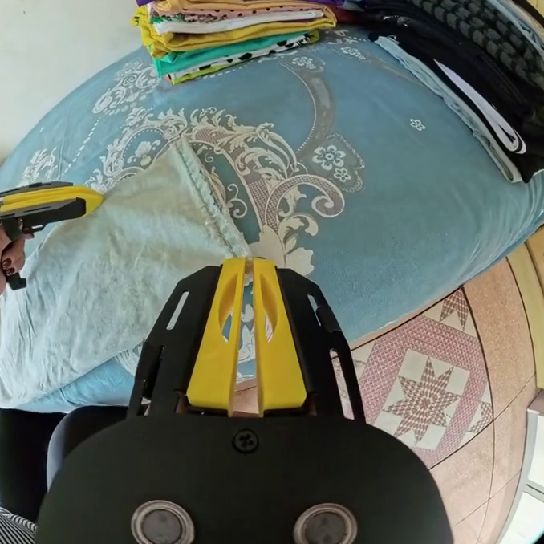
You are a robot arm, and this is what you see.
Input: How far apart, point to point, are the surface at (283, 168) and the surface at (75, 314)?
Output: about 39.3 centimetres
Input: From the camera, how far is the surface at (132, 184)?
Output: about 30.8 centimetres
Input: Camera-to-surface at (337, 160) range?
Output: about 29.0 centimetres
